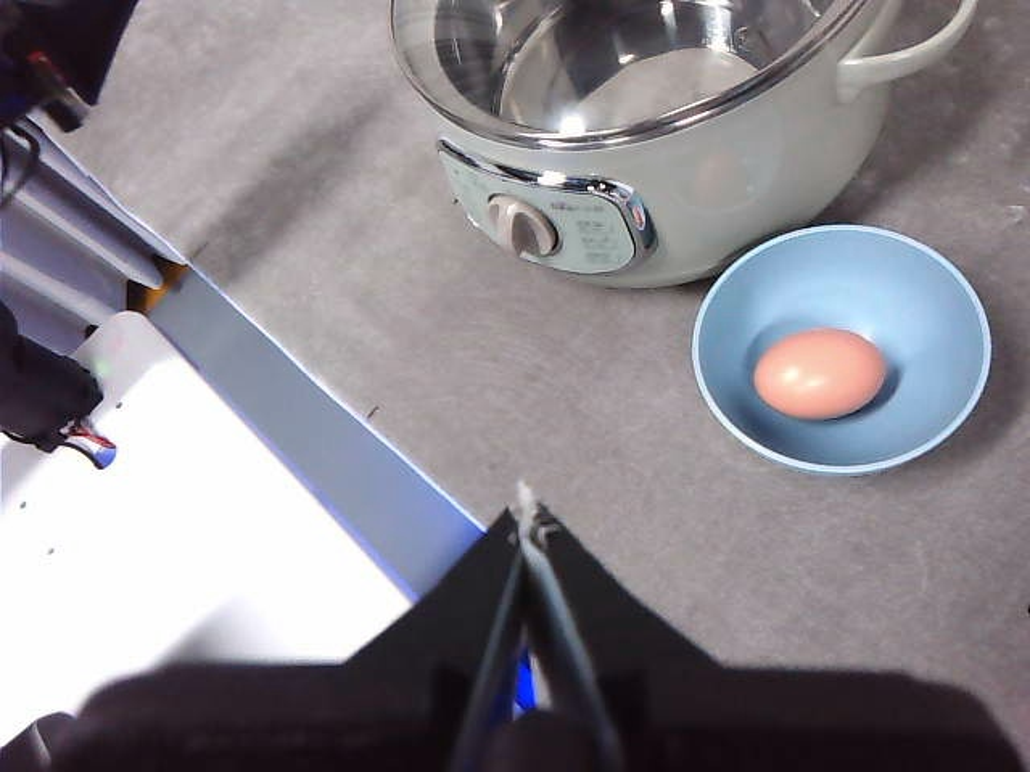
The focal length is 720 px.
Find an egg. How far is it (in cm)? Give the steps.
Location: (824, 373)
Endpoints: (819, 328), (819, 418)
Size in pixels = 418 - 328 = 90 px
Physical size ≈ 4.3 cm
Depth = focal length · physical size / size in pixels = 720 · 4.3 / 90 = 34.4 cm
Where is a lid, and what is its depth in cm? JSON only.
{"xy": [538, 73], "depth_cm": 45.8}
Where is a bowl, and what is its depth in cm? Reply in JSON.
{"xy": [874, 282], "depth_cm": 35.4}
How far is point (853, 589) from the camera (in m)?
0.331
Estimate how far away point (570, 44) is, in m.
0.465
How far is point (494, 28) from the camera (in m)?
0.430
